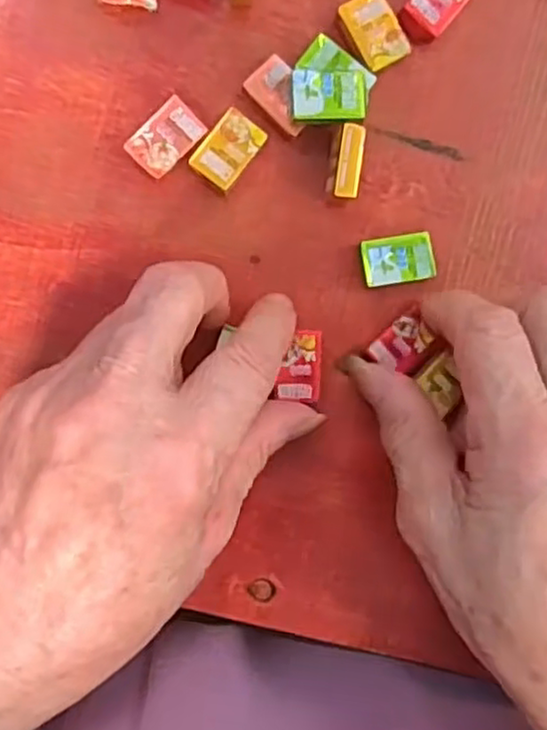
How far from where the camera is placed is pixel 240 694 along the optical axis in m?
0.259

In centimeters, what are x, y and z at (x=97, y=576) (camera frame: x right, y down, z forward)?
(-4.5, 5.3, 18.2)

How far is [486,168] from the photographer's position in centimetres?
25.4

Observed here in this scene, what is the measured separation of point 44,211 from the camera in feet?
0.775

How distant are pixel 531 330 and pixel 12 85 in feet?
0.616

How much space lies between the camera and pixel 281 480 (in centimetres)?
25.6

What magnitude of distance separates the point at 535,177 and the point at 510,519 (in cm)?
13.4

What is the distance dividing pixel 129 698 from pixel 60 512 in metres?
0.099

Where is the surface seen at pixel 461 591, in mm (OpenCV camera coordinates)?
(54, 65, 207)

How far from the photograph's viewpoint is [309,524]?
0.849 ft

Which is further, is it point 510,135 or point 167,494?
point 510,135

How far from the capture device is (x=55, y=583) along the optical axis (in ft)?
0.597

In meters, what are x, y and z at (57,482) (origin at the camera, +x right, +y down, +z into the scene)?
(-0.054, 0.029, 0.179)

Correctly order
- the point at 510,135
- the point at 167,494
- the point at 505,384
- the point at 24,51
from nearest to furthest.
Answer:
the point at 167,494, the point at 505,384, the point at 24,51, the point at 510,135

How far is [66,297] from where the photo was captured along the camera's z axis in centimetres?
23.9

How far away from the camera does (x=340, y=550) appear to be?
0.261 metres

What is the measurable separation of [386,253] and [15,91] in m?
0.139

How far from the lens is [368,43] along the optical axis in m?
0.237

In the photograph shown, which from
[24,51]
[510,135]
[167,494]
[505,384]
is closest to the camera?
[167,494]

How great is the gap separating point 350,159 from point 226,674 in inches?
7.36

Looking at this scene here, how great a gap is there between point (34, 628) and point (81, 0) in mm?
198

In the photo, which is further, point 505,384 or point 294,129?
point 294,129
